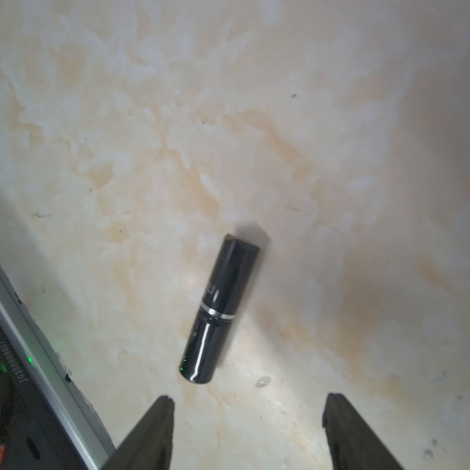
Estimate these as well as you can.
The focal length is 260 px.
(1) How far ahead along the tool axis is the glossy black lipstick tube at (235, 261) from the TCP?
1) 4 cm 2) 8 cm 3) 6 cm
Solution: 3
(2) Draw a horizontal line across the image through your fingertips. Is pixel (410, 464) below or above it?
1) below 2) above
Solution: 1
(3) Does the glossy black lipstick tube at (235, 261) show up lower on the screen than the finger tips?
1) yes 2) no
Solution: 2
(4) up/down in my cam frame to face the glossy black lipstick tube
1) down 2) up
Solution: 2
